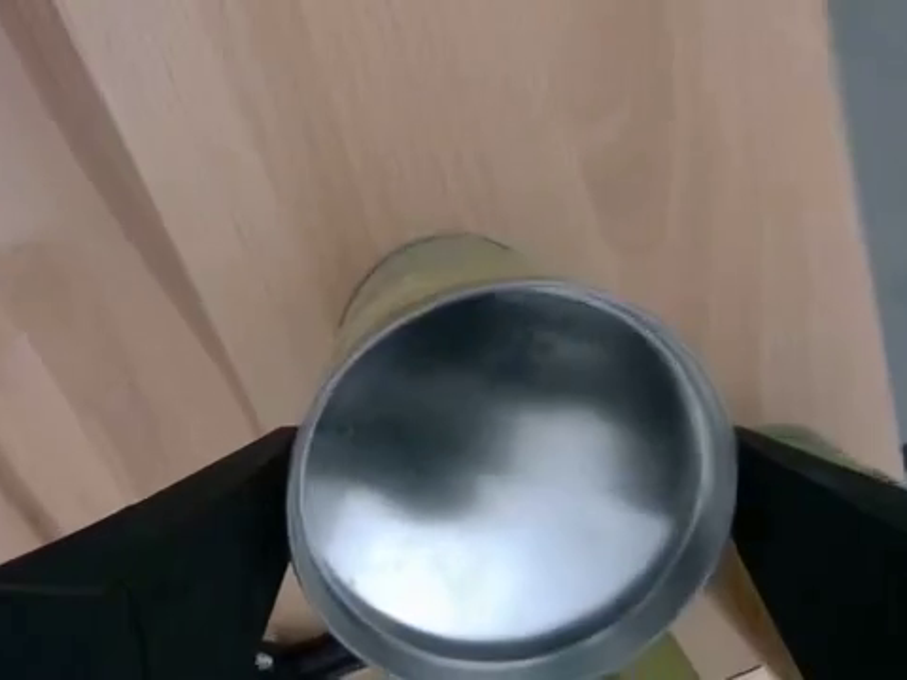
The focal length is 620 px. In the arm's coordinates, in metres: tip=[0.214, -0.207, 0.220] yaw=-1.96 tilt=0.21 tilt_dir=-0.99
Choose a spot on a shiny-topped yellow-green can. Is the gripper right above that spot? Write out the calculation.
Shiny-topped yellow-green can: pixel (513, 480)
Going straight down, the gripper lands at: (520, 447)
Error right in the picture ≈ -0.004 m
Error up in the picture ≈ -0.001 m
Picture right, in the arm's axes = (cos(yaw), sin(yaw)) = (cos(-1.96), sin(-1.96)) = (-0.379, -0.925)
Picture up, in the arm's axes = (-sin(yaw), cos(yaw)) = (0.925, -0.379)
Move = error right * picture right + error up * picture up = -0.004 * (-0.379, -0.925) + (-0.001) * (0.925, -0.379) = (0.001, 0.004) m
Goal = tip + move = (0.214, -0.207) + (0.001, 0.004) = (0.215, -0.203) m
Length of the move = sqrt(0.001^2 + 0.004^2) = 0.004 m
Lined up (within 0.02 m)? 0.004 < 0.02, so yes
